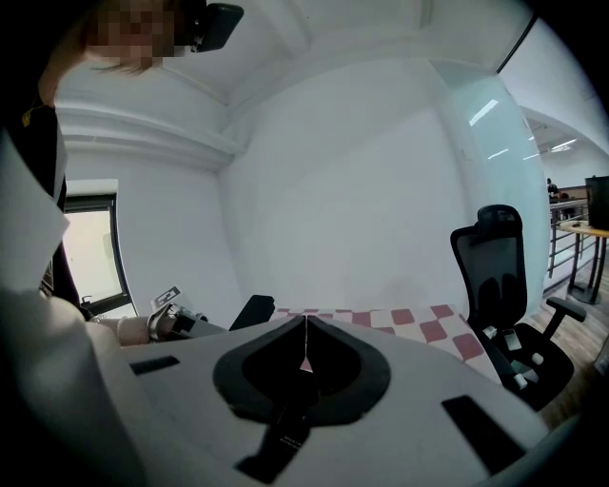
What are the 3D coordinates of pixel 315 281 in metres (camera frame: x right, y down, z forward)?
(0.079, 0.308, 1.151)

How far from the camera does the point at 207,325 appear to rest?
15.4 cm

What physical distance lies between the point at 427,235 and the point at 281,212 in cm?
110.2

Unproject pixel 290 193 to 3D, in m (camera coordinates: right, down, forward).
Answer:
(-0.121, -0.400, 1.122)

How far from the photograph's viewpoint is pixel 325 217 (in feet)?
3.411

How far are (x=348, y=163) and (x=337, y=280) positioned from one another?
863 millimetres

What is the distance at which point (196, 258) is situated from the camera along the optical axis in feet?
3.861

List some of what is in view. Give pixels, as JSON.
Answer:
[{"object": "black office chair", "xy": [500, 277]}]

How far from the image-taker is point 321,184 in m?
1.013

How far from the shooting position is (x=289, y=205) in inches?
44.89

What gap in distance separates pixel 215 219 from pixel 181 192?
0.449 m

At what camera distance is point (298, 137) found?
3.340 ft

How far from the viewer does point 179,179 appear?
3.501 ft

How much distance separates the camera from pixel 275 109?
106.1 centimetres

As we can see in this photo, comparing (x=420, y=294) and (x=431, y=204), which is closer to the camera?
(x=431, y=204)

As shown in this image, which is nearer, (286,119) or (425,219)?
(425,219)

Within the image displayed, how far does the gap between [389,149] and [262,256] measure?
134.7 cm
